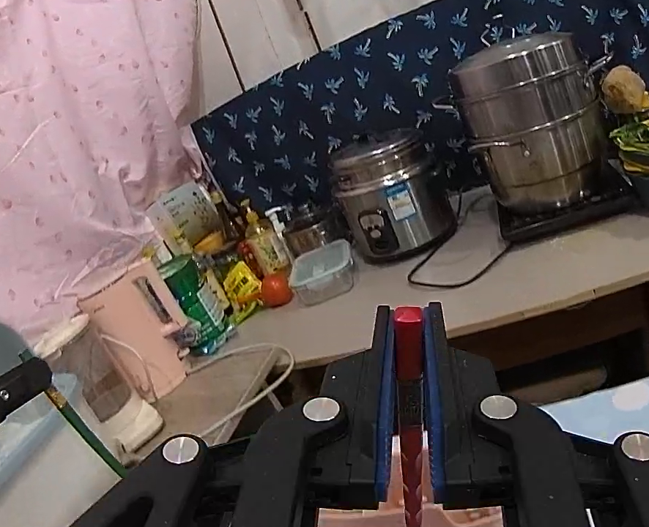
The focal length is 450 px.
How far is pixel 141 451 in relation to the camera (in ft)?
2.20

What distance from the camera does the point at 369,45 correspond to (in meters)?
1.07

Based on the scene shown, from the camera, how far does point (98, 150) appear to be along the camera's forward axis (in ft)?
3.44

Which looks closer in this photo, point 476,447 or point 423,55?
point 476,447

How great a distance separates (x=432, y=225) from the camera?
0.98 meters

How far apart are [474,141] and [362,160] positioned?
0.805 feet

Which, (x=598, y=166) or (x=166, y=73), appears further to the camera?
(x=166, y=73)

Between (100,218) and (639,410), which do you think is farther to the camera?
(100,218)

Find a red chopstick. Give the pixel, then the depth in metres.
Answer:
[412, 456], 0.117 metres

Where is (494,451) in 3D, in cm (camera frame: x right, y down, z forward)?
(2.7, 3.3, 6.8)

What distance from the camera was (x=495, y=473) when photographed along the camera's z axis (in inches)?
2.49

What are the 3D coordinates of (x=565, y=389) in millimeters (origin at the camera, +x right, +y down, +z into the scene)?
(621, 356, 1054)

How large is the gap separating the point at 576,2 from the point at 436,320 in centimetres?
114.9

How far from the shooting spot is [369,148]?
964mm

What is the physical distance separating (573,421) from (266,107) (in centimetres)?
111.9

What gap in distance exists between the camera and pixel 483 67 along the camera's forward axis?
72.2 centimetres

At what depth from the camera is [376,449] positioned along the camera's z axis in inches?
2.86

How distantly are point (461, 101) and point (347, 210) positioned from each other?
0.35 meters
